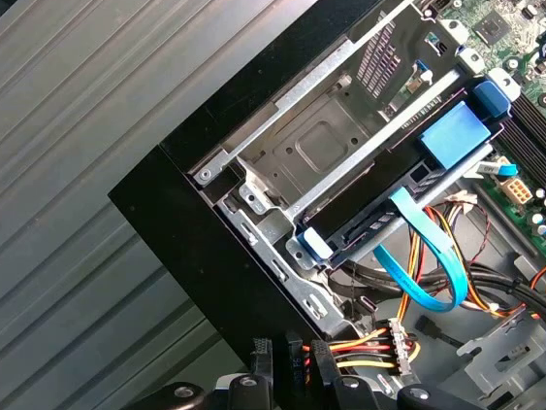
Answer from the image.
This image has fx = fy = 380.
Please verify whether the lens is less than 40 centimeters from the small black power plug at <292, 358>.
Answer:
yes
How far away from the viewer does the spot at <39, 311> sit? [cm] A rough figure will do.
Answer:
Roughly 37 centimeters from the viewpoint.
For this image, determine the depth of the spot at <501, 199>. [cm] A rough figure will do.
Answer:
Somewhere near 31 centimeters.
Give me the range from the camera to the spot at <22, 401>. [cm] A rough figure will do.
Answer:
About 37 centimeters.
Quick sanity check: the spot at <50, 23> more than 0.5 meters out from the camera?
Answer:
no
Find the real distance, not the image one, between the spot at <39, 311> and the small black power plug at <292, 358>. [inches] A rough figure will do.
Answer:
It's about 13 inches.
